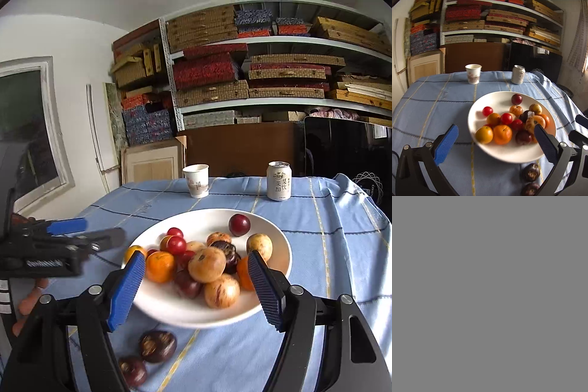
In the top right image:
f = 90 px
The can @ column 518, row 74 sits 43.3 centimetres from the camera.
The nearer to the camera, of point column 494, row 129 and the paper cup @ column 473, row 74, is point column 494, row 129.
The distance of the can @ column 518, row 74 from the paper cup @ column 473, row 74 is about 21.5 centimetres.
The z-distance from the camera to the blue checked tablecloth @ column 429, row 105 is 29.8 centimetres.
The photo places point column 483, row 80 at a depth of 47.9 centimetres.
